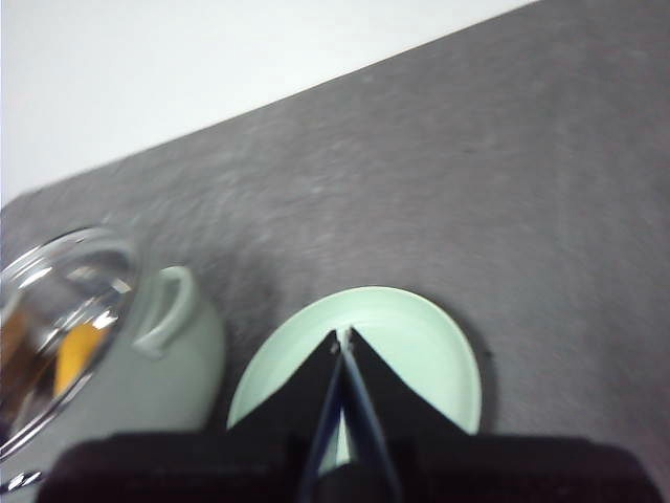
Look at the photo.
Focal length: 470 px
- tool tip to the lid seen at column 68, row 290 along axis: 311 mm
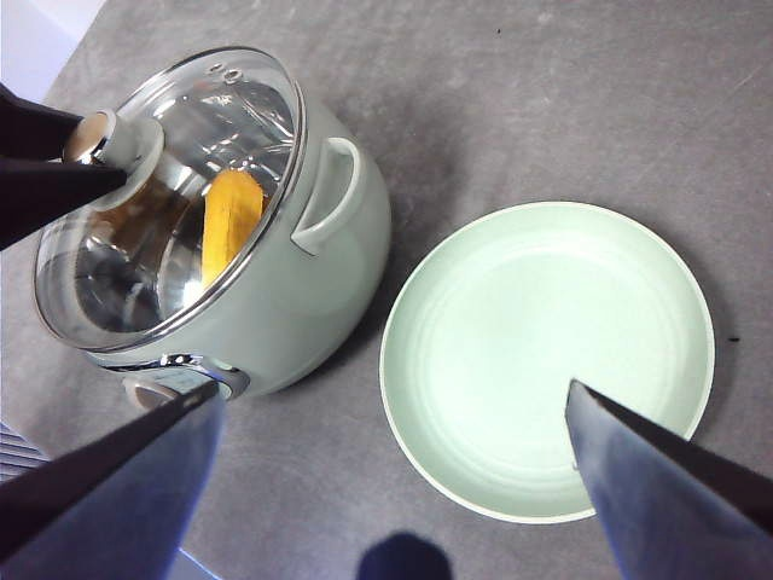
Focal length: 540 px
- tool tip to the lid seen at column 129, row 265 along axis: 307 mm
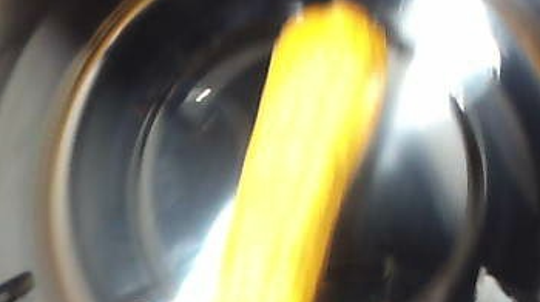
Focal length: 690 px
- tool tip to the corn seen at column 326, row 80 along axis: 102 mm
